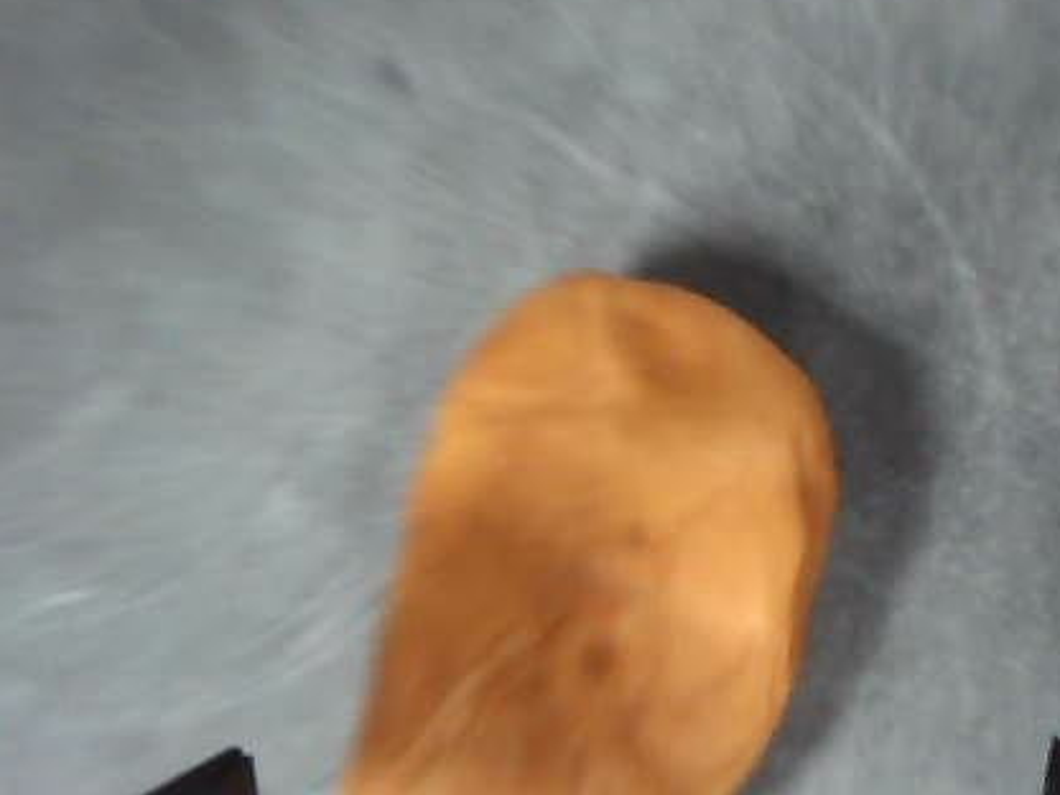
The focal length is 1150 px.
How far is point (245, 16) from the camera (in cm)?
17.6
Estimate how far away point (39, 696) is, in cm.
19.4
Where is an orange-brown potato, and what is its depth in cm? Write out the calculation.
Position in the image: (625, 485)
Edges: (391, 597), (788, 692)
Size in pixels = √((788 − 391)² + (692 − 597)²) = 408 px
Real size ≈ 4.7 cm
Depth = focal length × real size ÷ size in pixels = 1150 × 4.7 ÷ 408 = 13.2 cm
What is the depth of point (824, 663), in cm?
17.1
